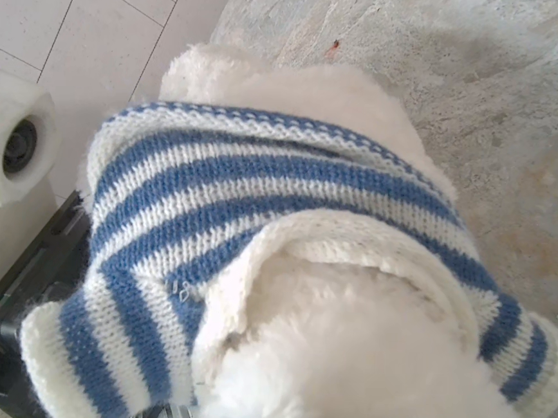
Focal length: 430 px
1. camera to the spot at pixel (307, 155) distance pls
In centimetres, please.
12
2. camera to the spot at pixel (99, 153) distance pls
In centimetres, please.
12
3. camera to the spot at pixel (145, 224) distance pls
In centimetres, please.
11
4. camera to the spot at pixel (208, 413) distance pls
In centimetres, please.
10
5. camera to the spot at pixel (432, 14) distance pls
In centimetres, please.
30
